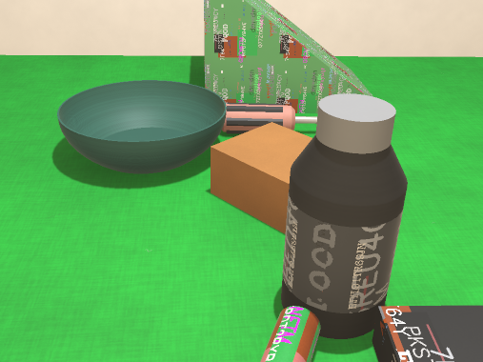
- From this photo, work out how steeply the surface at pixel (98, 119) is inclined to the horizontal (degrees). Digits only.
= 50
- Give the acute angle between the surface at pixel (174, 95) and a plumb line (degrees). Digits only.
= 19
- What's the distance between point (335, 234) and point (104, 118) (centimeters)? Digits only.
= 25.6
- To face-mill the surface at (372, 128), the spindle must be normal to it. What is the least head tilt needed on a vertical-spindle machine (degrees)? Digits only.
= 90
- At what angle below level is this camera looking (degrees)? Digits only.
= 30
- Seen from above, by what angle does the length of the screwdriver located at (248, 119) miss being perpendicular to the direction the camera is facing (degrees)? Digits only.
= 0
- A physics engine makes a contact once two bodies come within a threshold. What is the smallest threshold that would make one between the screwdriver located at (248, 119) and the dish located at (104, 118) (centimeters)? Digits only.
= 0.6
